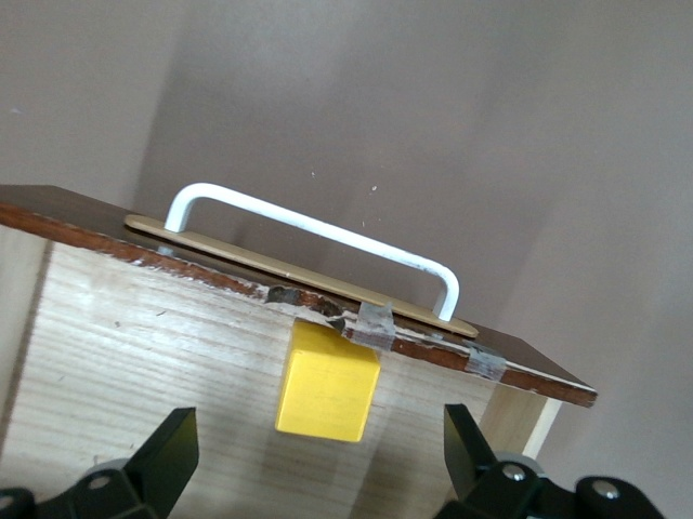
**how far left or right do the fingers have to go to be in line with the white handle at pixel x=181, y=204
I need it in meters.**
The lateral shift required before the jaws line up with the white handle at pixel x=181, y=204 is 0.076 meters left.

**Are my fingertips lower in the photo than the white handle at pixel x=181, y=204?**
Yes.

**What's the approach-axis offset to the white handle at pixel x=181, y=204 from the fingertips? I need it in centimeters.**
The approach depth from the fingertips to the white handle at pixel x=181, y=204 is about 6.5 centimeters.

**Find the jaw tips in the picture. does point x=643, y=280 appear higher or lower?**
Point x=643, y=280 is higher in the picture.

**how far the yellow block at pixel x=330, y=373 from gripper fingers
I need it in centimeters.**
Measured from the fingertips, the yellow block at pixel x=330, y=373 is 6.0 centimeters away.

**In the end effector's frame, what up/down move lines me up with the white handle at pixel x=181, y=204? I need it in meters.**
The TCP, moving up or down in the gripper frame to center on the white handle at pixel x=181, y=204, needs to go 0.082 meters up.

